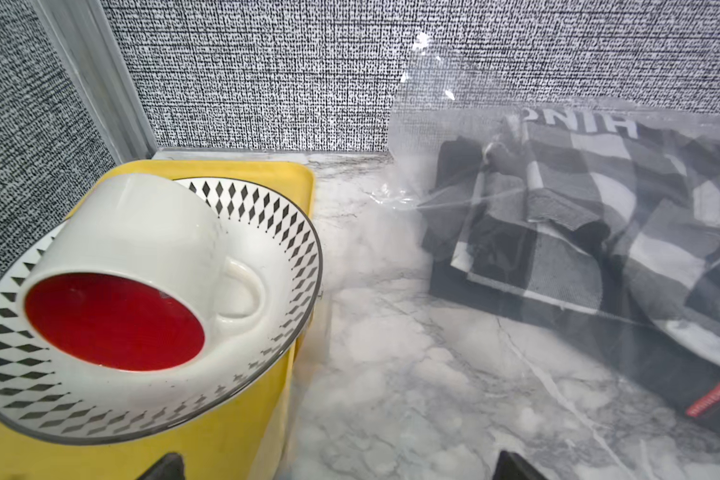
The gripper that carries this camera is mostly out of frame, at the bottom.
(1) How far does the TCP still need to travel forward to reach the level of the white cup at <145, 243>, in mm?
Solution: 84mm
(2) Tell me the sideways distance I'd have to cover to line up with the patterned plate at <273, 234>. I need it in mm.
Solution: left by 48mm
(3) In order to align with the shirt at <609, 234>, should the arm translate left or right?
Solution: right
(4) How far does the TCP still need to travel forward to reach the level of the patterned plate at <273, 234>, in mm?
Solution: 182mm
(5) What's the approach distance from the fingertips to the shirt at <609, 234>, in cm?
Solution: 12.8cm
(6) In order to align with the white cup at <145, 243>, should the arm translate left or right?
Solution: left
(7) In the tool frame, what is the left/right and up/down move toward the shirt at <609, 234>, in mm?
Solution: right by 170mm, up by 26mm
